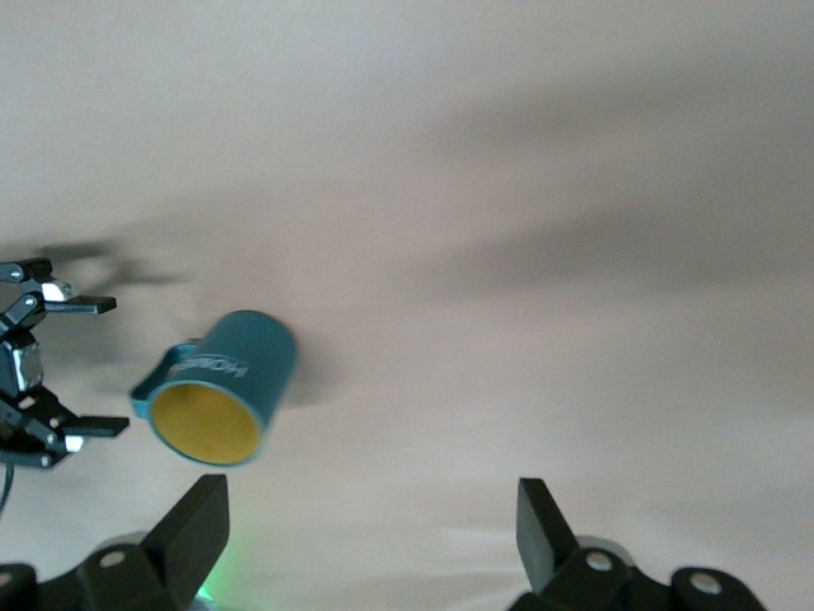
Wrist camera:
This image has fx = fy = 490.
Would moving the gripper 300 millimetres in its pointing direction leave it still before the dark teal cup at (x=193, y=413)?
no
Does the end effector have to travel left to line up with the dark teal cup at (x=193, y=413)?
yes
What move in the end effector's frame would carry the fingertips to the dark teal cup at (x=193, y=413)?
145 millimetres to the left / 39 millimetres down / 191 millimetres forward
